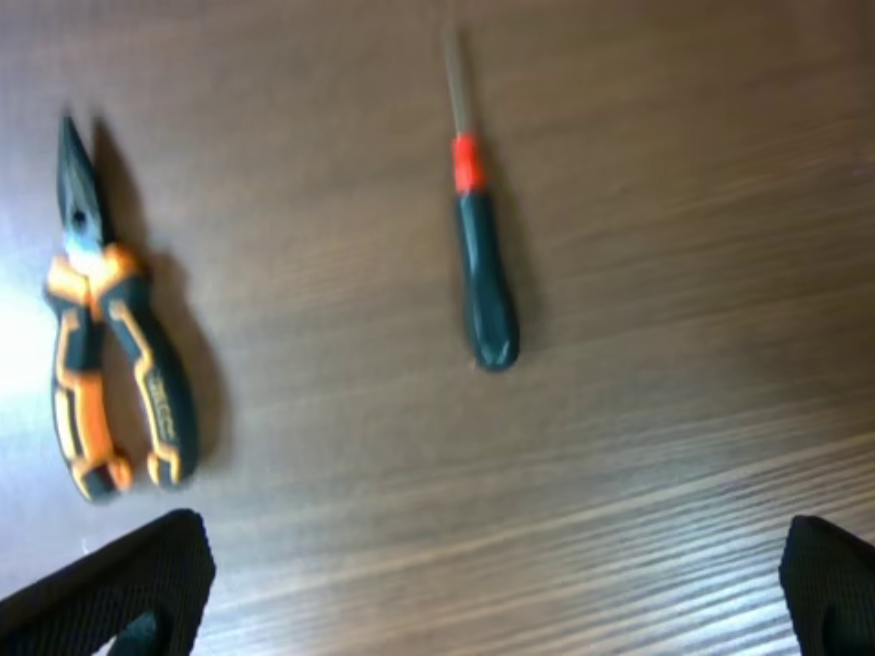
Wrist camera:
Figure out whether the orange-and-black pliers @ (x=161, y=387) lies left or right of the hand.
left

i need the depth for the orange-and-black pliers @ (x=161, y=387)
about 24.6 centimeters

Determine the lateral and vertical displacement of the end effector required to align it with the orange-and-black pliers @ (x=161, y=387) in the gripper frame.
left: 14.2 centimeters; down: 5.5 centimeters

